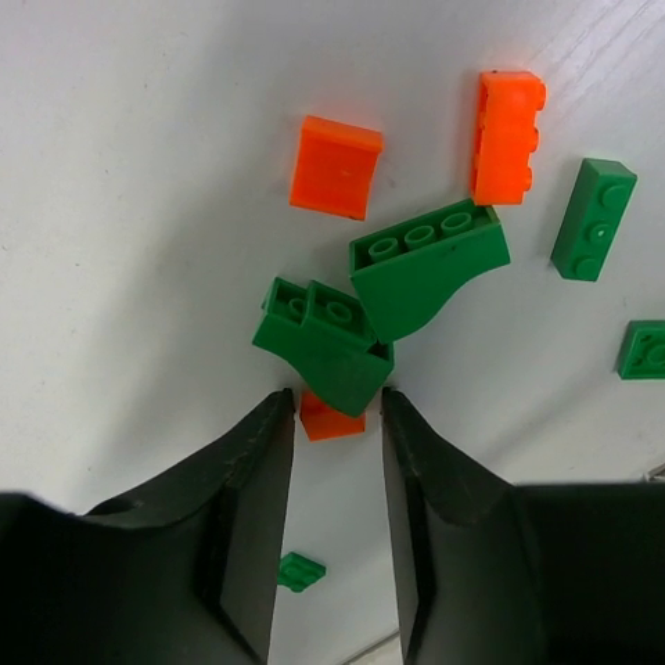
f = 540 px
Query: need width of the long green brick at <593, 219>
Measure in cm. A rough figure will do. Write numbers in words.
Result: one centimetre
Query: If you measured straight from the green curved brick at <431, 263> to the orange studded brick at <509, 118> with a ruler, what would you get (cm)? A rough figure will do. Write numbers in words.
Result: three centimetres
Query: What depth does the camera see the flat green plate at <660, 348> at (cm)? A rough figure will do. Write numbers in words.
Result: fourteen centimetres
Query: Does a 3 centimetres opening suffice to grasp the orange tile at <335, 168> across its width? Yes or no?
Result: yes
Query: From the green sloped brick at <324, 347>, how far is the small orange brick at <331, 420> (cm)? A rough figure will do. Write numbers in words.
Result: three centimetres
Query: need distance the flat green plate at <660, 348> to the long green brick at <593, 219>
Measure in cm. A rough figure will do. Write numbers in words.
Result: five centimetres
